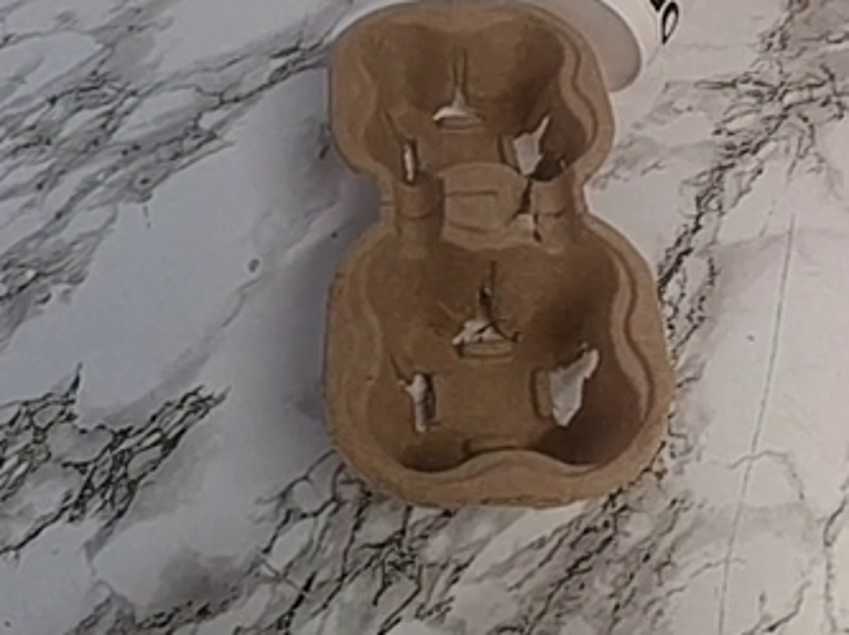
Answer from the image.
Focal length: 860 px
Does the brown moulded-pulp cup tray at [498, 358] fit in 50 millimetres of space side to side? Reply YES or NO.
NO
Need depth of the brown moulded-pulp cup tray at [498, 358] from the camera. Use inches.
Estimated at 11.8 inches.
